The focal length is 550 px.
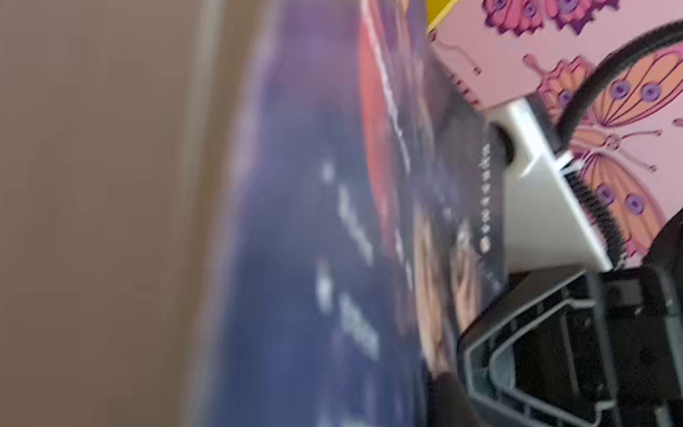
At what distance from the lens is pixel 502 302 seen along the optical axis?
0.213 meters

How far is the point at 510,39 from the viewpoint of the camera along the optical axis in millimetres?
648

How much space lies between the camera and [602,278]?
0.239 metres

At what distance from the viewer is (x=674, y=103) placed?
1.909 ft

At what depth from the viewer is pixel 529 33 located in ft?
2.090

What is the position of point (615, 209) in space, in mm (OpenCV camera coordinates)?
(318, -6, 633)

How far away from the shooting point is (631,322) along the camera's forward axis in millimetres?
228

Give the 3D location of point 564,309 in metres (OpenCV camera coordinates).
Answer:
(0.087, 0.033, 0.221)

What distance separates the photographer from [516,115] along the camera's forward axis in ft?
0.787

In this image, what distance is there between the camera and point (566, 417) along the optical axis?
211 millimetres

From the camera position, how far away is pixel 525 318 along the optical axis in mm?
208
